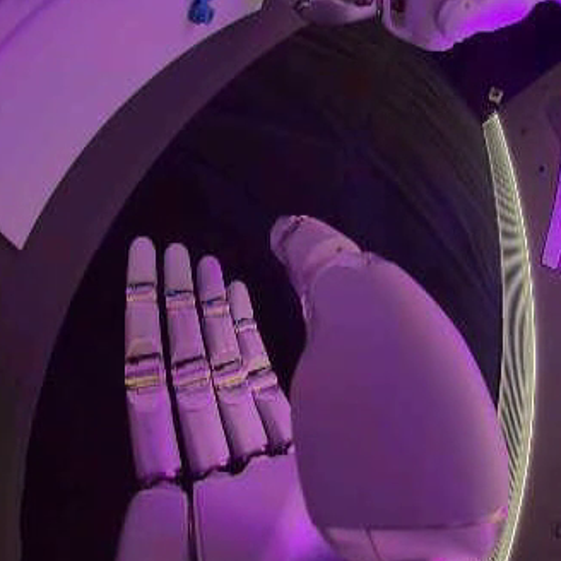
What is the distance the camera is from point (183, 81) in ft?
0.83

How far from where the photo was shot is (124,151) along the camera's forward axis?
219 mm

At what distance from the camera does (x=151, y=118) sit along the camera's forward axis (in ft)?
0.77

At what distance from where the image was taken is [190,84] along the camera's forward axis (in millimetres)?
270
